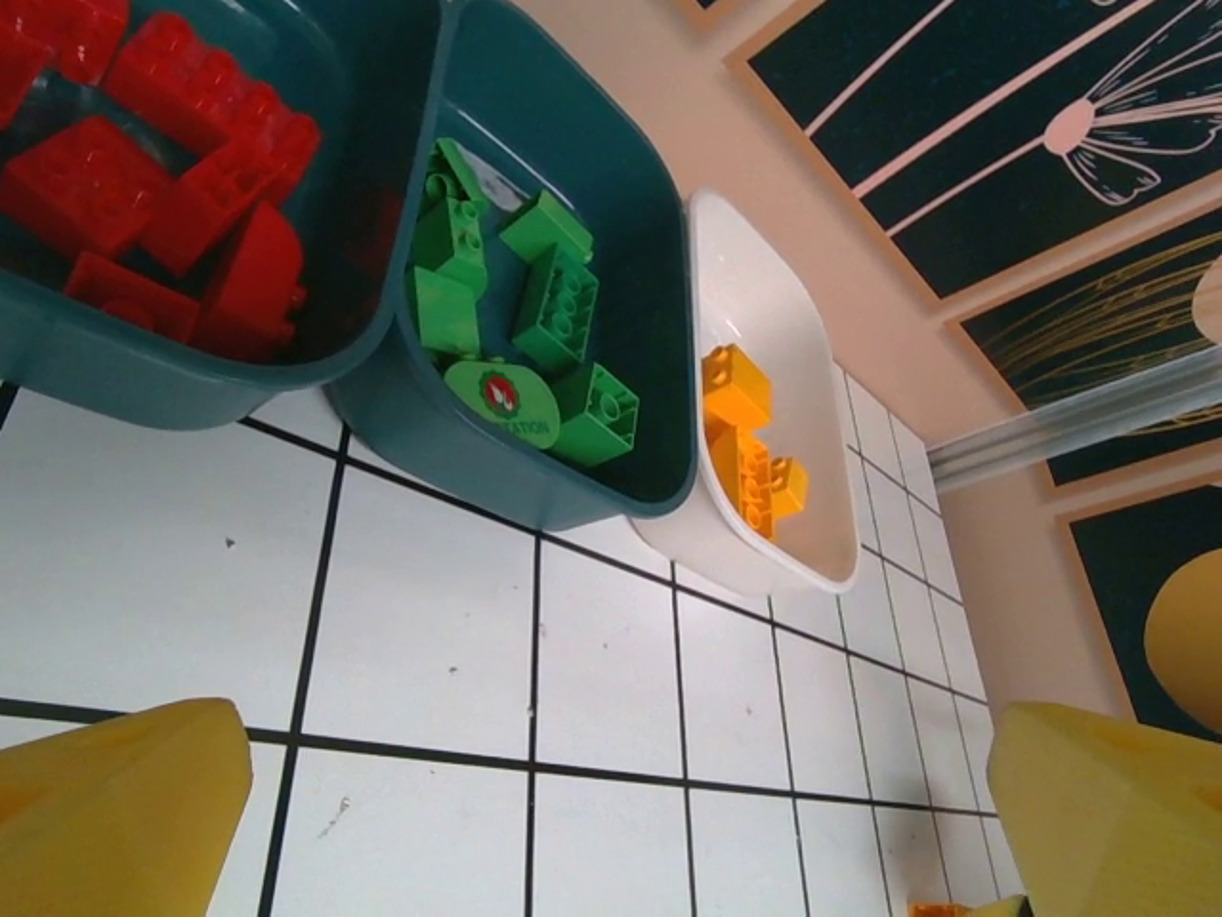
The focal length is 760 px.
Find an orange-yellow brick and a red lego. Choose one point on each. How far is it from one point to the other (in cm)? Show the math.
Orange-yellow brick: at (736, 383), depth ≈ 40.0 cm
Red lego: at (86, 190), depth ≈ 22.0 cm
Gap in the image plane ≈ 22.5 cm
Depth gap = 40.0 - 22.0 = 18.0 cm
Straight-line distance = √(gap in the image plane² + depth gap²) = √(22.5² + 18.0²) = 28.8 cm
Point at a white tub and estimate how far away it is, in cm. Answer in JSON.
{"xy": [753, 304], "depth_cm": 54.8}
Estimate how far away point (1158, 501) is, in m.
0.74
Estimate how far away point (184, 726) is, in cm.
8.1
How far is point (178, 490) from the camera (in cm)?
23.3
